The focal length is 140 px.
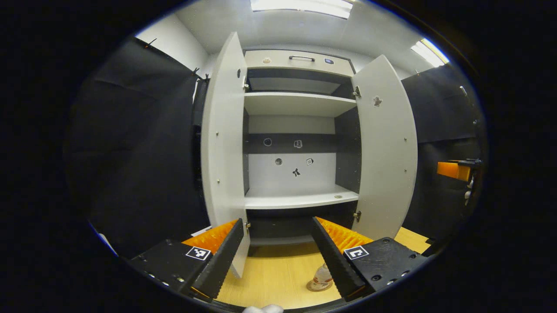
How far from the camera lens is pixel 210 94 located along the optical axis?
0.18 metres

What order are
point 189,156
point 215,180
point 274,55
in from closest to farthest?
point 215,180 < point 274,55 < point 189,156

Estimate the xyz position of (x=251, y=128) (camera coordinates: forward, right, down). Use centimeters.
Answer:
(67.3, -14.7, -17.0)

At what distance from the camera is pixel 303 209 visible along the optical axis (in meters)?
0.71

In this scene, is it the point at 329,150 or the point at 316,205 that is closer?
the point at 316,205

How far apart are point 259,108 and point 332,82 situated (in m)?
0.38

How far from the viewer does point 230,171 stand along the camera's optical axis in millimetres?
301

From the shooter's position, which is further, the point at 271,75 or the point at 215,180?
the point at 271,75

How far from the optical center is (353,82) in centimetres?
46.2

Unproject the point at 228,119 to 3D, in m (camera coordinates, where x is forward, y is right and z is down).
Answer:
(0.282, -0.115, -0.098)

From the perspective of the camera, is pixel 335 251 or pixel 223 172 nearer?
pixel 335 251

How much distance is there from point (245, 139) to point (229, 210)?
386 mm

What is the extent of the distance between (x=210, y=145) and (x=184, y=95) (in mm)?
976

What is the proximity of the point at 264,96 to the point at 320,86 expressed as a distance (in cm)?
34.1

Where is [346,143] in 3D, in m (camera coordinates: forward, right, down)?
(0.611, 0.307, -0.083)

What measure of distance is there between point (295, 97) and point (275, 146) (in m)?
0.31

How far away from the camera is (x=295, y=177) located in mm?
722

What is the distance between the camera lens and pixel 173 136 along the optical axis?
72.5 cm

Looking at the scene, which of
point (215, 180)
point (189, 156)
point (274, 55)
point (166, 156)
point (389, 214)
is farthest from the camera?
point (189, 156)

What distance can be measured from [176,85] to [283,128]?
841 mm

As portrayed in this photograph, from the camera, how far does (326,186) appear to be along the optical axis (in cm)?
69.2

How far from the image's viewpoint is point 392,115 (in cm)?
30.1

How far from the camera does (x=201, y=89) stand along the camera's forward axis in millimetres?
915
